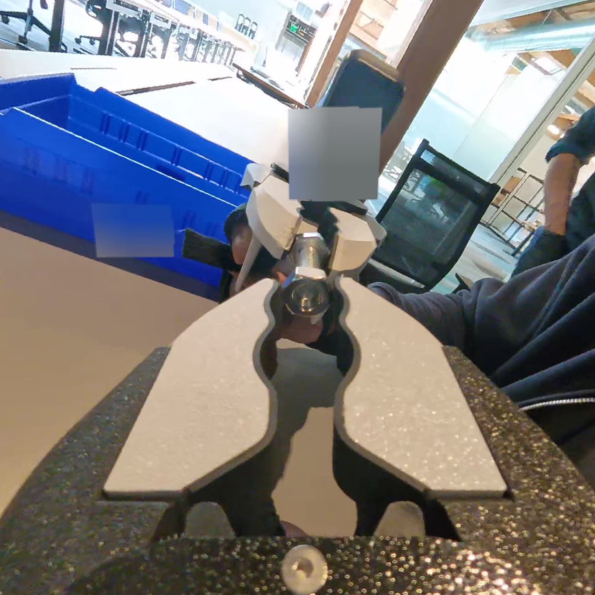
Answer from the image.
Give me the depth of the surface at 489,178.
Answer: 3020 mm.
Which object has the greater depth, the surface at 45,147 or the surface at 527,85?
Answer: The surface at 527,85.
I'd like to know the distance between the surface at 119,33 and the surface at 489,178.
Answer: 4405 mm.
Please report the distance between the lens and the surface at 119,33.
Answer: 4564 mm.
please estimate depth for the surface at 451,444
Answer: 67 mm.
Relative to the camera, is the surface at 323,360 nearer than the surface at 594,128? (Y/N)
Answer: Y.
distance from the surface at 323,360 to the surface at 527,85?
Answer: 3841 mm.
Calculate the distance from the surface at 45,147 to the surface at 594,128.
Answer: 1057 mm.
